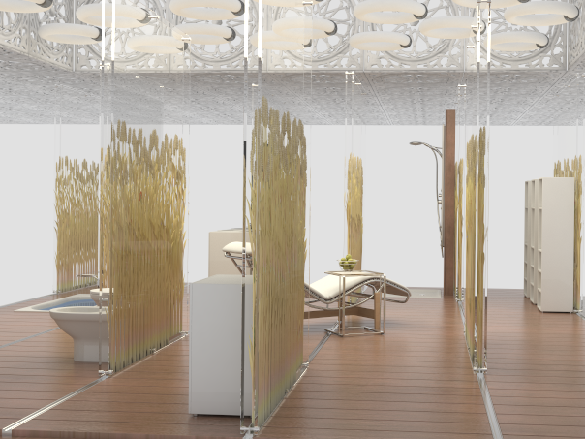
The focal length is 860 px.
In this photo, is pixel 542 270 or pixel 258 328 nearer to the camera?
pixel 258 328

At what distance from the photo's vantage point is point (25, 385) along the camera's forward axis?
5605 mm

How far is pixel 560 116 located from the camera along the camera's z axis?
10248 millimetres

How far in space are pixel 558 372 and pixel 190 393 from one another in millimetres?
2687

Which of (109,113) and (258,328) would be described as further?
(109,113)

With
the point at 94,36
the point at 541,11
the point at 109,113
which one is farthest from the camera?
the point at 94,36

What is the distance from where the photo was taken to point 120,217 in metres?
5.96

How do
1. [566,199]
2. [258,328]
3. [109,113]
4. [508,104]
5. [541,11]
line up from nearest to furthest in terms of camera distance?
[258,328], [109,113], [541,11], [566,199], [508,104]

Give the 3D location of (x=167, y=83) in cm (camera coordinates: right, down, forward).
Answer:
(-99, -108, 692)

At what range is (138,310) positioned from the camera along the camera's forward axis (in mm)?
6350

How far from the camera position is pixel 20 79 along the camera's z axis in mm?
11947

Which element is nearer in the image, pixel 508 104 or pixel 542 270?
pixel 542 270

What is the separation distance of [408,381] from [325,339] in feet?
6.05

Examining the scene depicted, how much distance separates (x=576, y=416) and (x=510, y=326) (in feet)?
11.6

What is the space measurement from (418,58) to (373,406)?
6.38 metres

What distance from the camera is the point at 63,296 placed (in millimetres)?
10748

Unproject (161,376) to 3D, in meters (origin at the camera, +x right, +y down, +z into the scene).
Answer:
(-0.87, 1.05, 5.86)

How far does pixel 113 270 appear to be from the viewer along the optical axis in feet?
19.2

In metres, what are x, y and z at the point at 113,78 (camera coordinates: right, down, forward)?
(-1.18, -0.93, 5.80)

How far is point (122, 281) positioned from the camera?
6.01 meters

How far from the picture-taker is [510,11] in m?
8.14

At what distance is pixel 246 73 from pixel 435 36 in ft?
17.7

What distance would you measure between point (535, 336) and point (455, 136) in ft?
13.6
